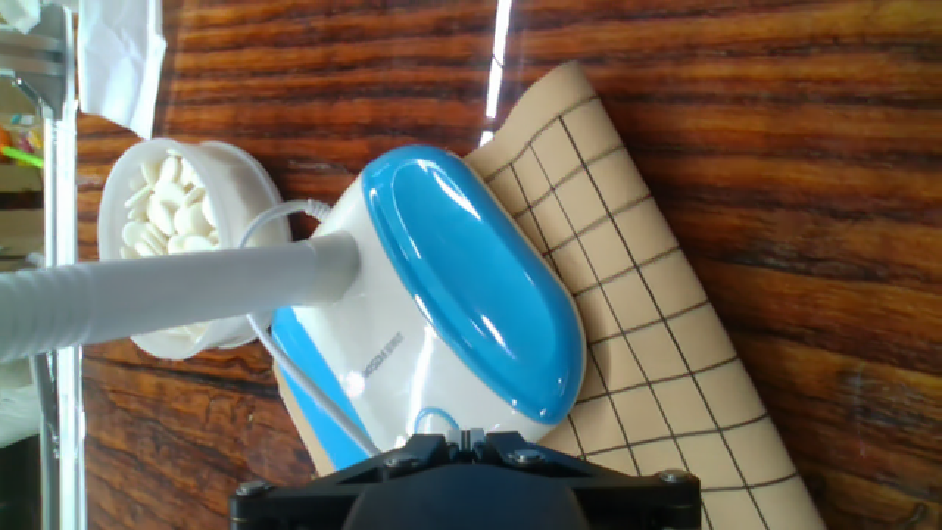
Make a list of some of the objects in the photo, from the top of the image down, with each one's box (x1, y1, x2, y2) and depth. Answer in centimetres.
white paper: [77, 0, 166, 140]; 46.9 cm
beige grid mat: [465, 63, 824, 530]; 26.6 cm
white plastic container: [97, 138, 291, 359]; 37.5 cm
blue and white desk lamp: [0, 146, 586, 468]; 30.6 cm
white round tablet: [159, 156, 181, 183]; 39.5 cm
white round tablet: [180, 159, 196, 187]; 38.8 cm
white round tablet: [141, 163, 160, 187]; 40.3 cm
white round tablet: [153, 180, 185, 209]; 39.5 cm
white round tablet: [147, 197, 175, 236]; 40.1 cm
white round tablet: [122, 222, 146, 246]; 41.6 cm
white round tablet: [184, 234, 213, 252]; 38.2 cm

